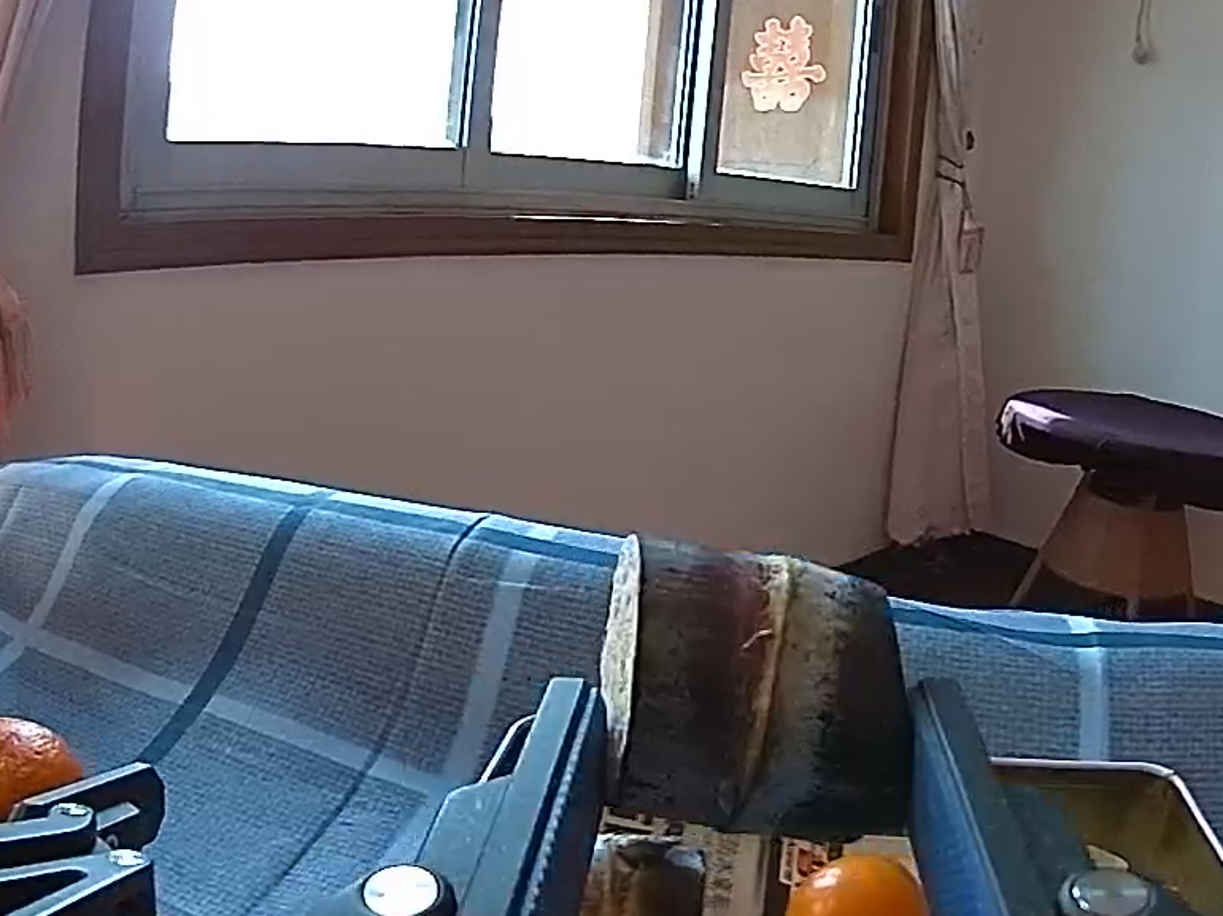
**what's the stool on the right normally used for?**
It's normally used for sitting on.

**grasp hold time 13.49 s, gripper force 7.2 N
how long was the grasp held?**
The grasp was held for 13.49 s.

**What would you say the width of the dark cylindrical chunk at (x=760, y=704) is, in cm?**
Approximately 3.3cm

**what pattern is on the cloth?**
plaid, with blue and white lines

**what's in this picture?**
A gripper holds a dark cylindrical chunk with a pale cut end above a cloth-covered surface with orange fruit, with a window, a curtain and a stool in the background.

